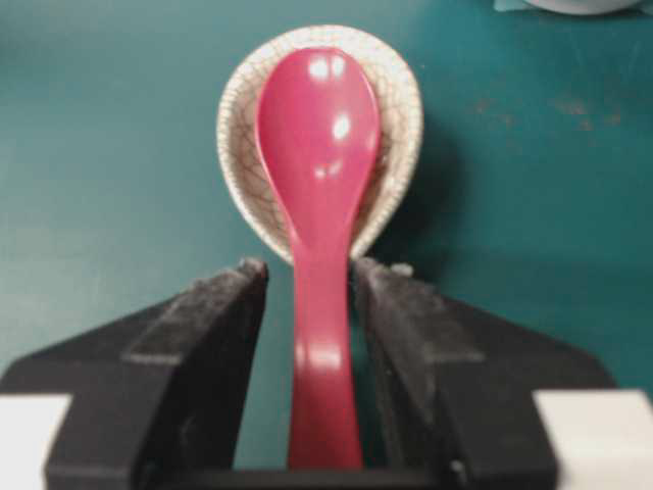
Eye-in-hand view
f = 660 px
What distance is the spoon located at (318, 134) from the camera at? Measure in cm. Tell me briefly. From where the picture was taken, the spoon located at (318, 134) is about 20.0cm away.
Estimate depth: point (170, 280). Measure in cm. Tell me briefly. From the viewpoint of this photo, point (170, 280) is 21.0cm away.
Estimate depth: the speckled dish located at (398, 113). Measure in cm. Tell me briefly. From the lens, the speckled dish located at (398, 113) is about 20.2cm away.
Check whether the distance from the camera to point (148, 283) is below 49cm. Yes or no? Yes
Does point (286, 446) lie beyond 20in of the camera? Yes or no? No
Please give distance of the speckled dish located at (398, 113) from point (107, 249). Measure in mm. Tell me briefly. Going straight from the speckled dish located at (398, 113) to point (107, 249) covers 103mm.
